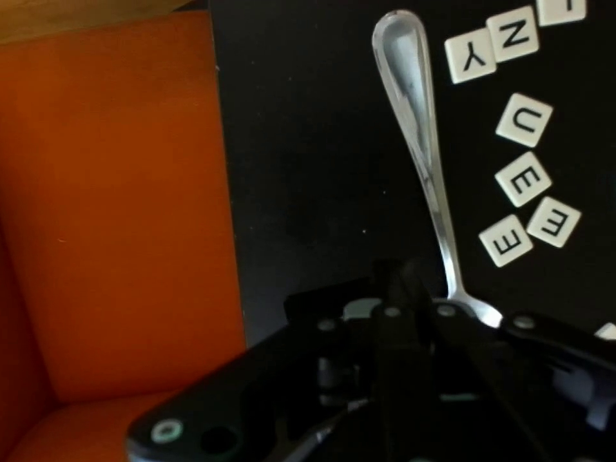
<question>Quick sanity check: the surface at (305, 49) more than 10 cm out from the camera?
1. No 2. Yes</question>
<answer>2</answer>
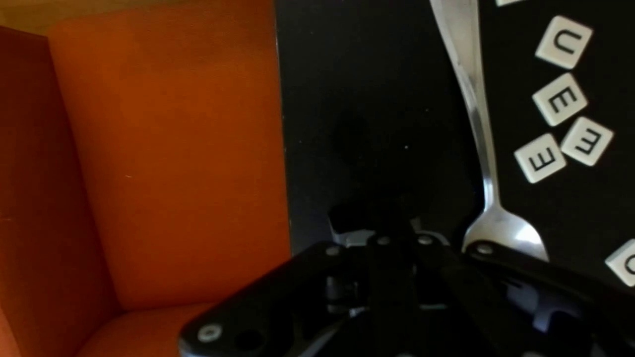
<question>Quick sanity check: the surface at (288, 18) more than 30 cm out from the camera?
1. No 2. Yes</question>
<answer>1</answer>
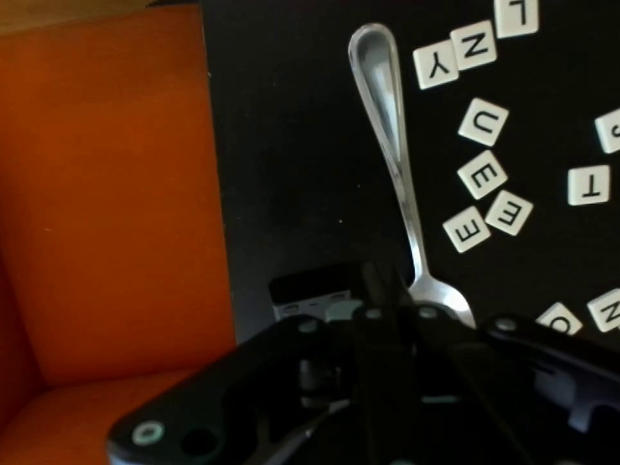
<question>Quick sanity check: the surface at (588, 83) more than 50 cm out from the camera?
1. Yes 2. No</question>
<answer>2</answer>
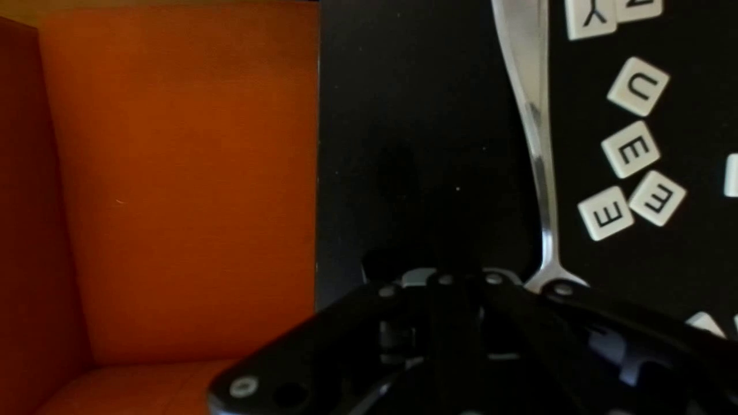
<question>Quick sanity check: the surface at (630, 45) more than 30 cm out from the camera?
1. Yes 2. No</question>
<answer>2</answer>
